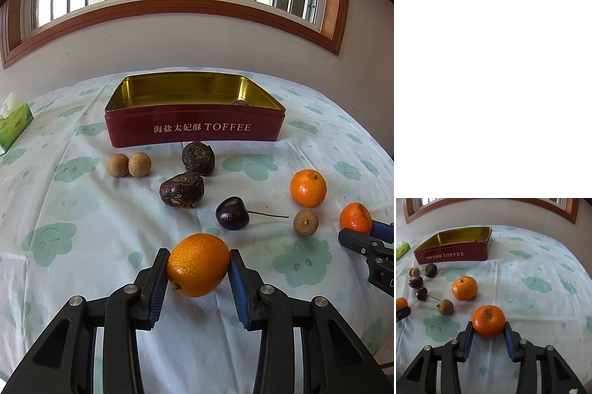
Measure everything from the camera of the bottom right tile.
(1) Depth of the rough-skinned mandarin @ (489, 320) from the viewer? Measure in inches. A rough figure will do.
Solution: The depth is 4 in.
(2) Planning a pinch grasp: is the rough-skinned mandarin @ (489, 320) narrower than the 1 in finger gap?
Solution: no
